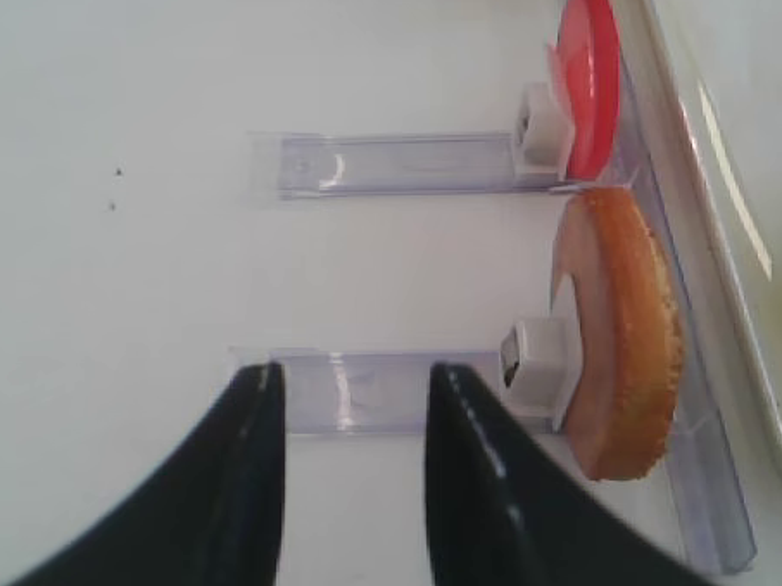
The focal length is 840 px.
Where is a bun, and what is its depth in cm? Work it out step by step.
Position in the image: (606, 244)
Edges: (608, 188), (629, 478)
Size in pixels = √((629 − 608)² + (478 − 188)²) = 291 px
Real size ≈ 8.1 cm
Distance from the camera = focal length × real size / size in pixels = 840 × 8.1 / 291 = 23.4 cm
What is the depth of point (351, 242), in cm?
35.5
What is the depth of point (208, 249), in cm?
35.8
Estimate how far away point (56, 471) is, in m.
0.307
